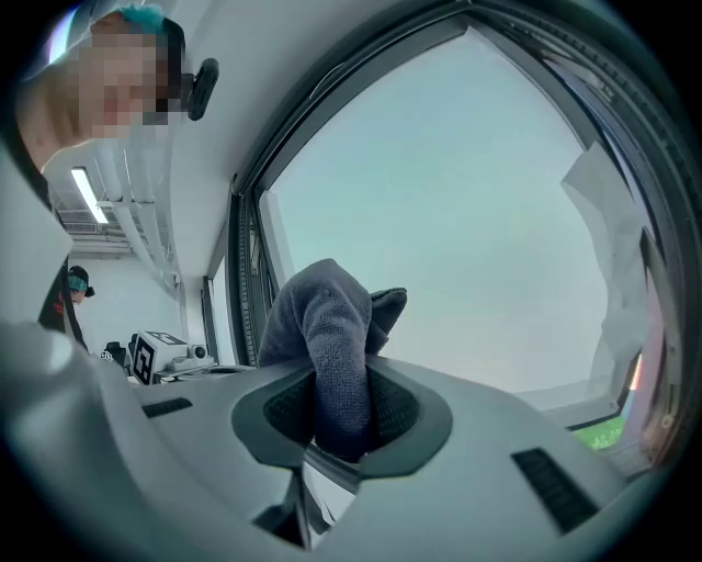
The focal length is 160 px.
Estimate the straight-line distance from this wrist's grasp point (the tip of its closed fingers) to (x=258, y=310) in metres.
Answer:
0.45

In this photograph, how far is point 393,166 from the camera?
0.897 ft

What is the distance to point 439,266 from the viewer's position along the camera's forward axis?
0.838 ft

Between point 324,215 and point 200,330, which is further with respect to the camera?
point 200,330

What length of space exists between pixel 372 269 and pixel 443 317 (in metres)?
0.16

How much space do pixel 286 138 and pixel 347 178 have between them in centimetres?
22.0

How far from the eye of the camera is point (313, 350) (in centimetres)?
8.3

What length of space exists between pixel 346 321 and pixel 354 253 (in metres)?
0.28

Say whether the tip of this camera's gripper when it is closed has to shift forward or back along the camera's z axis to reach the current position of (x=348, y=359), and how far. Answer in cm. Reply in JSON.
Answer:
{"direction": "back", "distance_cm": 2.4}

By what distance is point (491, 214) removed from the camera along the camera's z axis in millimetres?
192

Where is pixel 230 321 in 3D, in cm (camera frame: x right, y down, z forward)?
(-36.0, 13.6, 43.4)

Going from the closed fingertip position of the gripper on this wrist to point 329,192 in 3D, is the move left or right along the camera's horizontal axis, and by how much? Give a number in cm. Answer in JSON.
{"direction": "left", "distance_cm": 4.0}

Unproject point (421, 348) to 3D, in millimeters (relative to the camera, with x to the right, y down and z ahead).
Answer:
(140, 139, 291)

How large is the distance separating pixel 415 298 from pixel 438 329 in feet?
0.23

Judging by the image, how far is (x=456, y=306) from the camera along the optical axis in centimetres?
24.5

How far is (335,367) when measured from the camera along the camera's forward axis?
8.0 centimetres

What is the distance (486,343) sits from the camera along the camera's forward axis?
21.7 centimetres

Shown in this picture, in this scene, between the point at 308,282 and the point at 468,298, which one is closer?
the point at 308,282

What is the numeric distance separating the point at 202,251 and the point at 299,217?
4.021 feet

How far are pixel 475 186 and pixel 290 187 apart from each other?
1.576 ft

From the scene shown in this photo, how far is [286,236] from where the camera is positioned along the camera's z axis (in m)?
0.50

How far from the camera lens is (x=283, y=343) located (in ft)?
0.33

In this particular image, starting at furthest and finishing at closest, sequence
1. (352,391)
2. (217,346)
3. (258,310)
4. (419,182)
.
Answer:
(217,346), (258,310), (419,182), (352,391)

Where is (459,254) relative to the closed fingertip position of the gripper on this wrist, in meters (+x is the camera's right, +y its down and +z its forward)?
(0.181, -0.088, 0.126)

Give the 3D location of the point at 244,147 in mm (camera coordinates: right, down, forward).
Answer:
(-361, -444, 427)

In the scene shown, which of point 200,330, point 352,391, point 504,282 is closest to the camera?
point 352,391
